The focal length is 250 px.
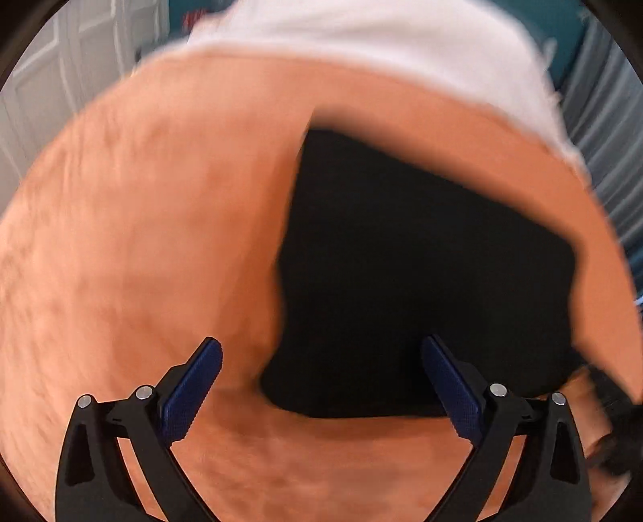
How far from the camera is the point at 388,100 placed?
314 mm

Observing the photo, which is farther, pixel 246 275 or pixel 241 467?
pixel 246 275

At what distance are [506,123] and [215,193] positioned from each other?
74.2cm

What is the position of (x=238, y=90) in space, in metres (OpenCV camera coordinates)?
(-0.122, -0.252, 0.270)

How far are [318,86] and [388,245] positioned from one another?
0.304 m

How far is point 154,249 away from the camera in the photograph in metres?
0.149

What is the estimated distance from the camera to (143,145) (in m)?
0.197

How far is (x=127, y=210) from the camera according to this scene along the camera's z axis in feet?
0.521

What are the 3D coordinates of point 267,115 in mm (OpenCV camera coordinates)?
(-66, -176, 241)

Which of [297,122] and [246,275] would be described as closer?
[246,275]

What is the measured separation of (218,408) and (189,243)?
0.111m

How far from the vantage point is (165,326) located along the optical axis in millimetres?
128

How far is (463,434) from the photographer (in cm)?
6.0

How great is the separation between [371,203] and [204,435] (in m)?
0.184

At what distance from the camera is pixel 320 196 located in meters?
0.170

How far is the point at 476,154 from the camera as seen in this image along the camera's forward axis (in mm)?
288

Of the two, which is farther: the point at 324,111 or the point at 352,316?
the point at 324,111
